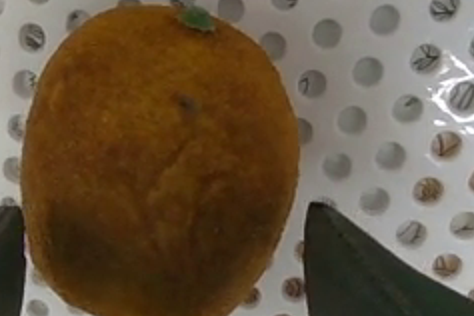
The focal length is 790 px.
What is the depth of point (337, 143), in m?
0.177
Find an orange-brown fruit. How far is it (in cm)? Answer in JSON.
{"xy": [163, 129], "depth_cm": 12.8}
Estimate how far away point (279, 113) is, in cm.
14.0
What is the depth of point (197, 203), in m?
0.129
